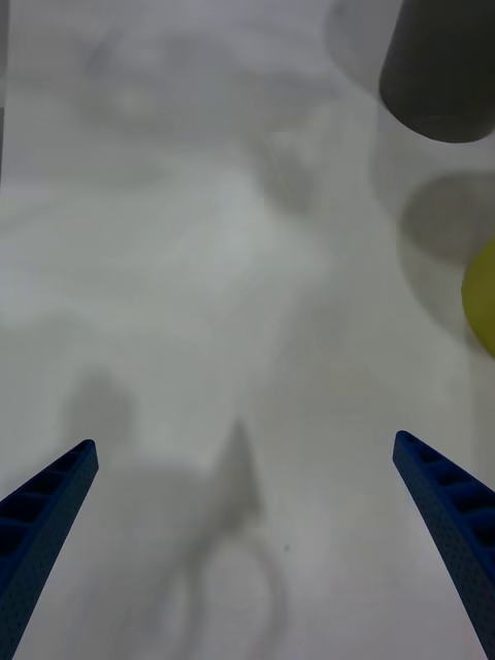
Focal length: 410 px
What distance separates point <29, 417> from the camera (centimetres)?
Close to 30.6 cm.
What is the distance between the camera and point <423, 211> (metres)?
It's roughly 0.444 m from the lens.
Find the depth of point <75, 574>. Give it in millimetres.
I'd say 270 mm.
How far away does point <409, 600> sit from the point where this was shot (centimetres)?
It's roughly 29.5 cm from the lens.
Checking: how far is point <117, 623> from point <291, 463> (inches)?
Looks like 6.3 in.
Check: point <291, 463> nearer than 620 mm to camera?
yep
